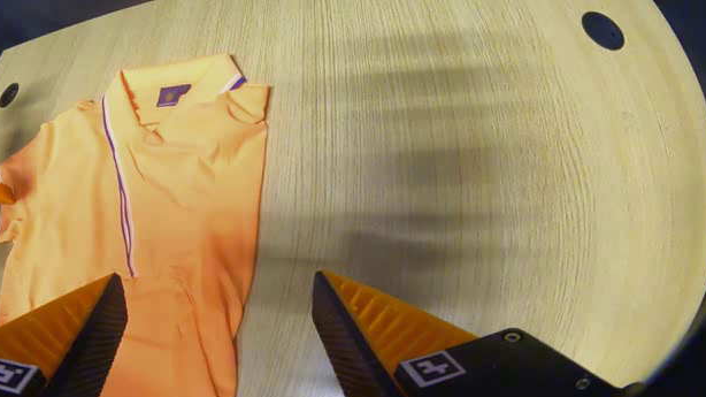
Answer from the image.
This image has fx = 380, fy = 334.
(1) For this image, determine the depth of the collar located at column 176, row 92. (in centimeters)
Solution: 32.1
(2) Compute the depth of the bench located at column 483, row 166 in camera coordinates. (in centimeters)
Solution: 27.7
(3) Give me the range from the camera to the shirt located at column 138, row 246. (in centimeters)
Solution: 27.6
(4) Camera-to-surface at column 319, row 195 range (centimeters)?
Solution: 28.5
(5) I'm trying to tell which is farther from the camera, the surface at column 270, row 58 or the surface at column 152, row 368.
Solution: surface at column 270, row 58
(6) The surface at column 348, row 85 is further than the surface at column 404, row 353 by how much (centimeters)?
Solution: 20.7
